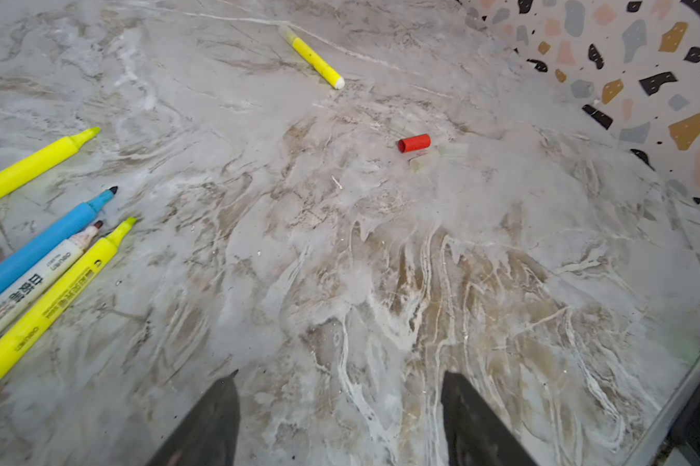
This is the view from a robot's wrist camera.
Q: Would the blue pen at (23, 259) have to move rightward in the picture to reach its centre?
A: yes
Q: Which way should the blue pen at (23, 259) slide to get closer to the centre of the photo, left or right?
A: right
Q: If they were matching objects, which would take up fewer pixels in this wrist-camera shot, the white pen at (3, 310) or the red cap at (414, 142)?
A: the red cap
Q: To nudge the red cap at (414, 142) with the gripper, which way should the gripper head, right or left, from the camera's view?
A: right
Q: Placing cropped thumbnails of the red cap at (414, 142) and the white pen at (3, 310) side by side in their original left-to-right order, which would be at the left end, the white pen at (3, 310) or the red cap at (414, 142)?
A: the white pen
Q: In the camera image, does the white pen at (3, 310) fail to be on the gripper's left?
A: no
